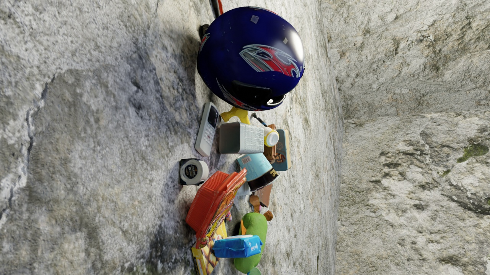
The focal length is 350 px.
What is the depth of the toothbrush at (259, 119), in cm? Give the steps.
Edge pixels: (252, 113), (266, 126)
True size parallel to the image plane: about 6.5 cm
Size in the image = sqrt((266 - 252)^2 + (126 - 113)^2) = 19 px
Depth = focal length * true size / size in the image = 350 * 6.5 / 19 = 119.7 cm
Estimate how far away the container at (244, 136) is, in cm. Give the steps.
Edge pixels: (219, 137), (264, 137)
True size parallel to the image plane: about 13.3 cm
Size in the image = 264 - 219 = 45 px
Depth = focal length * true size / size in the image = 350 * 13.3 / 45 = 103.4 cm
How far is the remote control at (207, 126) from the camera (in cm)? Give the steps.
Edge pixels: (213, 103), (201, 155)
True size parallel to the image plane: about 14.4 cm
Size in the image = sqrt((213 - 201)^2 + (155 - 103)^2) = 53 px
Depth = focal length * true size / size in the image = 350 * 14.4 / 53 = 95.1 cm
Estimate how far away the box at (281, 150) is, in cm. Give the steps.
Edge pixels: (280, 128), (280, 171)
True size parallel to the image plane: about 17.1 cm
Size in the image = 171 - 128 = 43 px
Depth = focal length * true size / size in the image = 350 * 17.1 / 43 = 139.2 cm
